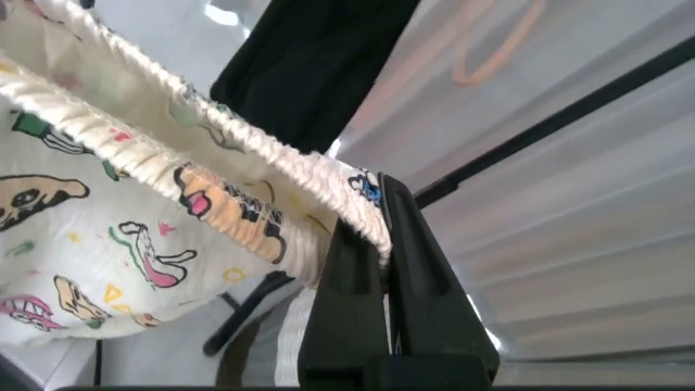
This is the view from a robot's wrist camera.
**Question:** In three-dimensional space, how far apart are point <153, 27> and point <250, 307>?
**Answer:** ~38.6 inches

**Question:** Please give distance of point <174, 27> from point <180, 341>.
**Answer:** ~40.8 inches

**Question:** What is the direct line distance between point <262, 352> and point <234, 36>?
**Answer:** ~46.3 inches

